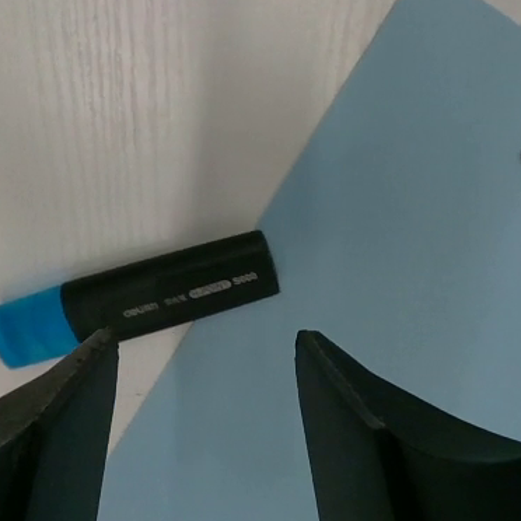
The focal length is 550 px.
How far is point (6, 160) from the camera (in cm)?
18.4
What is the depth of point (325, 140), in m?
0.173
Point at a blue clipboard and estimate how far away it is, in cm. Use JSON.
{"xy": [450, 266], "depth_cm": 18.8}
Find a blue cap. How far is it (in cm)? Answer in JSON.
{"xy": [30, 331], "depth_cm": 19.3}
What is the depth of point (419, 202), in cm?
17.9
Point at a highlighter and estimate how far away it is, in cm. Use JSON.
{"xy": [179, 287], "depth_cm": 18.5}
